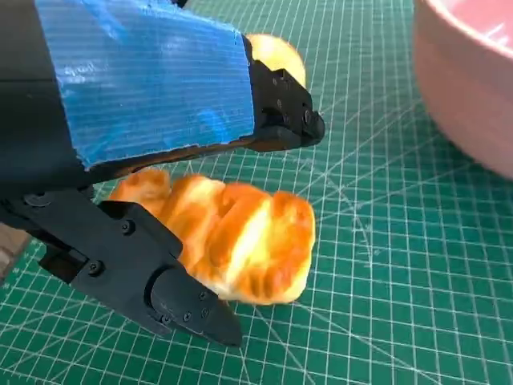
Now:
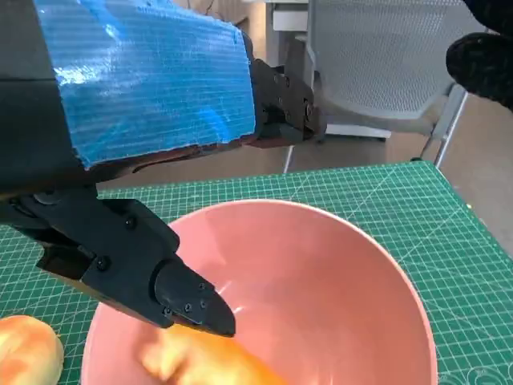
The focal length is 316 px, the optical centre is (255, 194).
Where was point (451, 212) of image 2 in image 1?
out of view
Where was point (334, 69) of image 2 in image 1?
out of view
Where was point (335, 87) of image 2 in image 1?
out of view
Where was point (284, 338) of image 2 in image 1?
out of view
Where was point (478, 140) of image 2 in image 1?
out of view
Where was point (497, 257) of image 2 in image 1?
out of view
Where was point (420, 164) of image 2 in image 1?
out of view
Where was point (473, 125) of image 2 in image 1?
out of view
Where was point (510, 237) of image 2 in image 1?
out of view
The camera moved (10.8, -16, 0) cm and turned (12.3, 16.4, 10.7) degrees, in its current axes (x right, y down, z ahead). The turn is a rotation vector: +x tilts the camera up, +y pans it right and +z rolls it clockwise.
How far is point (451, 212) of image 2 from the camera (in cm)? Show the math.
Match in image 1: out of view, so can't triangulate
Depth ~ 37.6 cm
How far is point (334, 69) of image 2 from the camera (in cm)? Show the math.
Match in image 1: out of view, so can't triangulate
Depth ~ 101.7 cm
